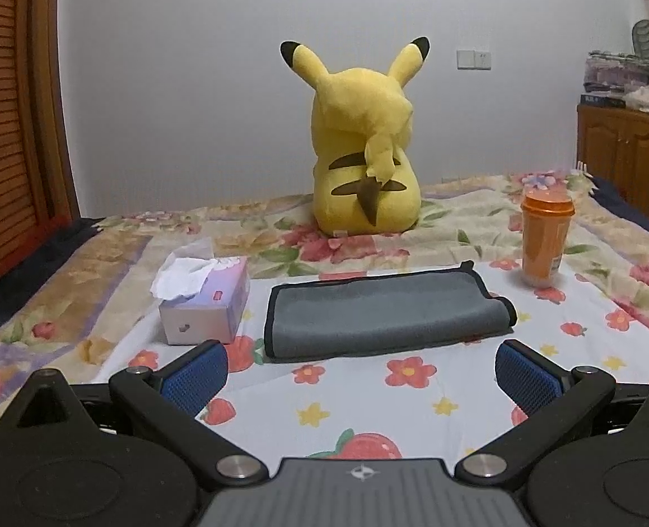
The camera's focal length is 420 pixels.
Tell me the distance between the surface at (532, 466) and the surface at (91, 223).
1145 mm
Tell me the distance between the surface at (243, 419) and the surface at (611, 229).
867 mm
Tell me the distance between the surface at (256, 381) and the surface at (602, 155).
1926 mm
Give me the range from the camera to the surface at (611, 229).
787 mm
Do you think the surface at (602, 155) or the surface at (91, 223) is closer to the camera?
the surface at (91, 223)
Tell me if the surface at (532, 466) is nearer to the camera than 40 mm.
nope
Which one is farther, camera-wise: the surface at (424, 6) or the surface at (256, 381)?
the surface at (424, 6)
